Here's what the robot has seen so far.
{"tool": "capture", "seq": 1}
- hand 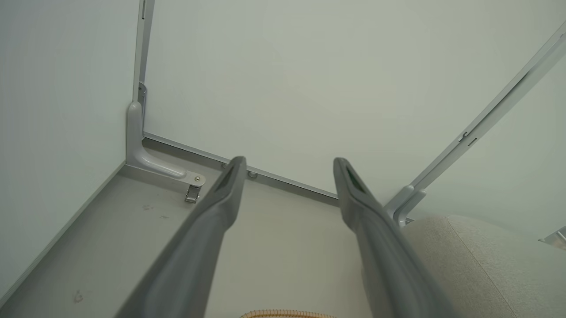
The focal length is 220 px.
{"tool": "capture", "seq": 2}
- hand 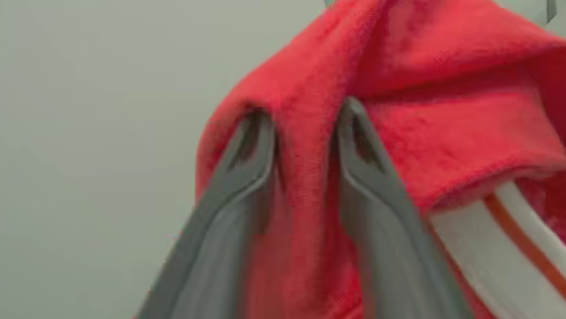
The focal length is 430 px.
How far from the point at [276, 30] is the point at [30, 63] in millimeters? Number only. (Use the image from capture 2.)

354

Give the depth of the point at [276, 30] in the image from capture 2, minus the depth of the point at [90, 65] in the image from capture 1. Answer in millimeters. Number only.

349

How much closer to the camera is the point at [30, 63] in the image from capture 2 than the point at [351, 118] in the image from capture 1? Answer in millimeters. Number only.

205

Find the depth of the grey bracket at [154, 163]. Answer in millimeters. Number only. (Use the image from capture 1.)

579

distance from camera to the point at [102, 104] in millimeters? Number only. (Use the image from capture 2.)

522

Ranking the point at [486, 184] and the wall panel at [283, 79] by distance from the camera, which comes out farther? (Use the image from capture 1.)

point at [486, 184]

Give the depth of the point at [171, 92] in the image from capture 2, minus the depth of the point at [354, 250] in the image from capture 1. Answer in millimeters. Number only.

-188

